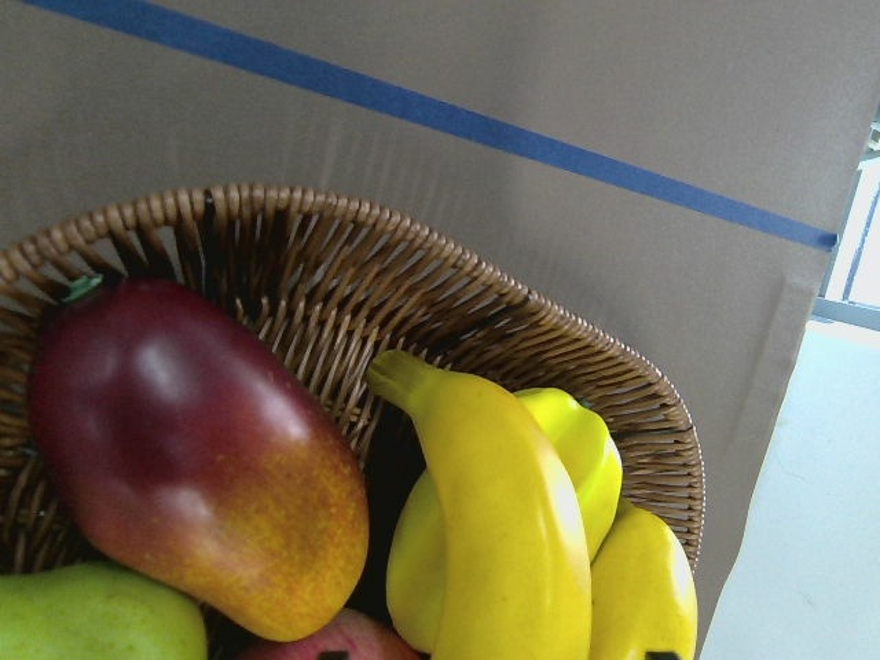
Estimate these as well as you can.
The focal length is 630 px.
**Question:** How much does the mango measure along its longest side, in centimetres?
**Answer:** 11.0

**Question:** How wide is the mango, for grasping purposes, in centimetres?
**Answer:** 6.3

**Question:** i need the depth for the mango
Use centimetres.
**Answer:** 15.2

